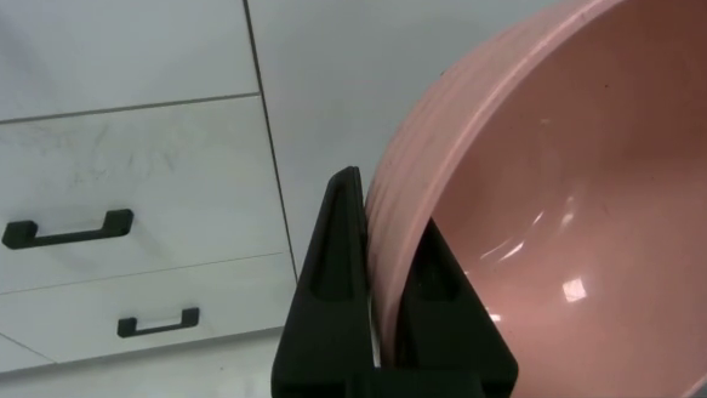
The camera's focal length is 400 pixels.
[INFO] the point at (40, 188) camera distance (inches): 10.7
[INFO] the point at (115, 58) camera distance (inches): 8.3
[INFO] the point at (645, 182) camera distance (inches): 6.2
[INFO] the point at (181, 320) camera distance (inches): 18.6
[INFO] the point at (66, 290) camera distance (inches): 14.9
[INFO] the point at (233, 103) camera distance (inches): 9.6
